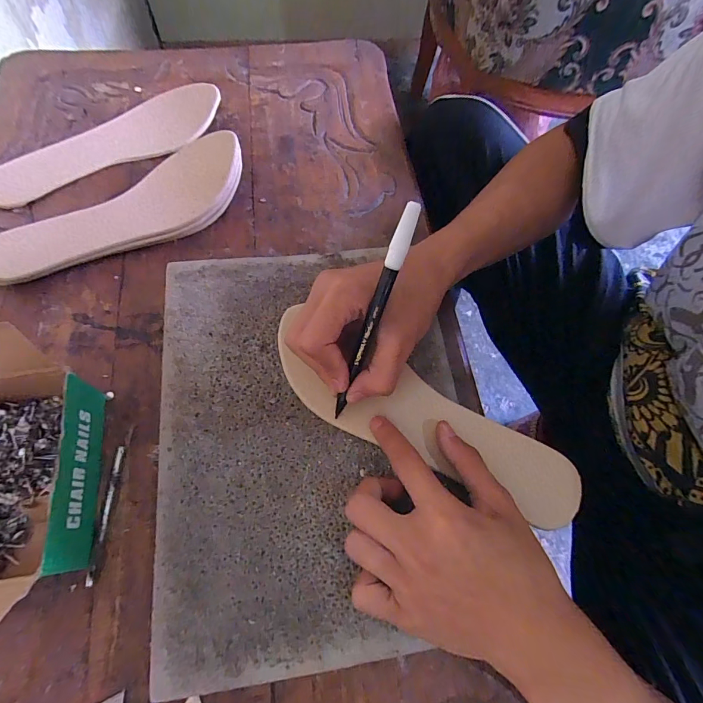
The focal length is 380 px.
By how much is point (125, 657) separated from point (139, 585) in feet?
0.122

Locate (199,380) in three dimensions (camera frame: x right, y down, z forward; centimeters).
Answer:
(-11.4, 2.2, 28.1)

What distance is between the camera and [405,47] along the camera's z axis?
1169mm

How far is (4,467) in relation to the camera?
0.791 feet

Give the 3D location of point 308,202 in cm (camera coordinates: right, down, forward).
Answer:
(-4.3, -15.0, 37.7)

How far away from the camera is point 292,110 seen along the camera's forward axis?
17.12 inches

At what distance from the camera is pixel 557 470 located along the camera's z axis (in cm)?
25.7

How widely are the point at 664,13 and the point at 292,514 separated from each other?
826 millimetres

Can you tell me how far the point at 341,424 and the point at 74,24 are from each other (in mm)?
816

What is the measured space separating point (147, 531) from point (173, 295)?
0.176 metres

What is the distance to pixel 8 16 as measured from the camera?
464mm

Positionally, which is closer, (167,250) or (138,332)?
(138,332)

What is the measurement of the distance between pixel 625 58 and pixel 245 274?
71.9 cm

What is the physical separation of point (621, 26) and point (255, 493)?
2.649 ft

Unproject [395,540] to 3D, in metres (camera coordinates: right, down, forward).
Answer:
(0.024, 0.106, 0.210)

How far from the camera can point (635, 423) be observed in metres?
0.367

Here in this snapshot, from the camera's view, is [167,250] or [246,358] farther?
[167,250]

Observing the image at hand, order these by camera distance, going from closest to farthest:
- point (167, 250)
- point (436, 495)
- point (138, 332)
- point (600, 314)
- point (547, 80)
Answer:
point (436, 495) → point (138, 332) → point (167, 250) → point (600, 314) → point (547, 80)

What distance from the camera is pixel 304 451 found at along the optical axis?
26.6 centimetres

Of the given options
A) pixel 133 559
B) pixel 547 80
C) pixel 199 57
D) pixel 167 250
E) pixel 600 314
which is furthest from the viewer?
pixel 547 80

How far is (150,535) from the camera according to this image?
0.831ft

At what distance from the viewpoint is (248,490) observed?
253 millimetres

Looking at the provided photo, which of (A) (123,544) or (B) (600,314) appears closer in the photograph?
(A) (123,544)
